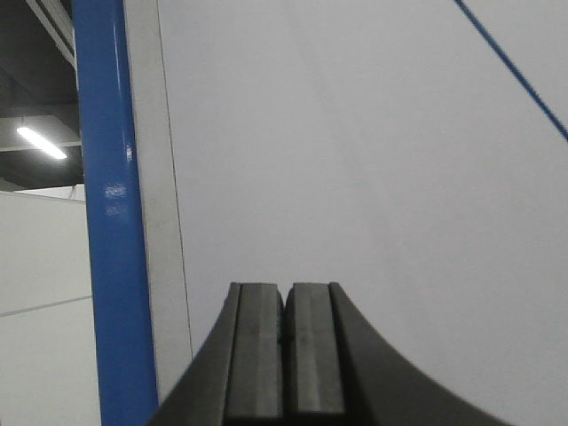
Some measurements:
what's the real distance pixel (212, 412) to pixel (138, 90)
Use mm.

460 millimeters.

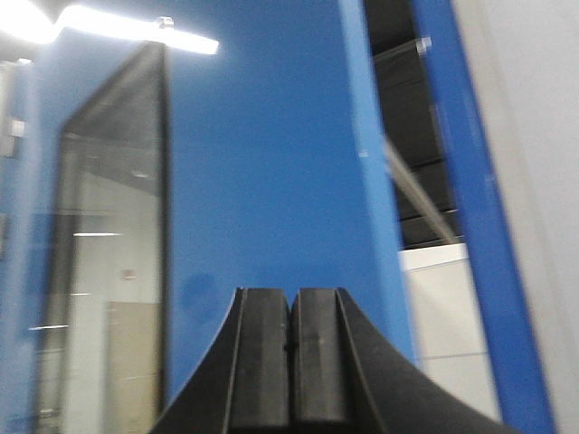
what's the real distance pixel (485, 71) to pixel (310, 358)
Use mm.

689 millimeters.

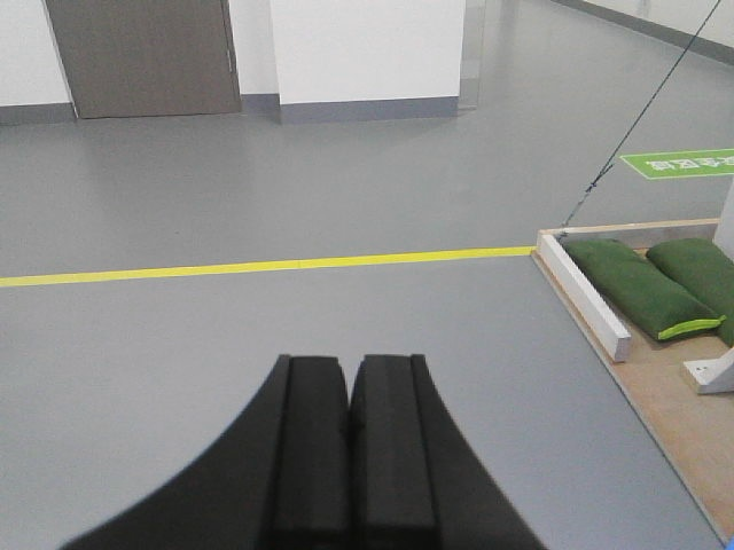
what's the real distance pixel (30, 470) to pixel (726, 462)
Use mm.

1407 millimeters.

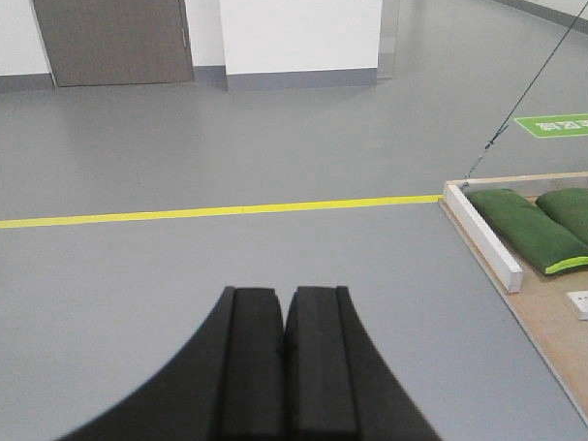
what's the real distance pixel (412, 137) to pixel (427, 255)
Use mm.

961 millimeters.

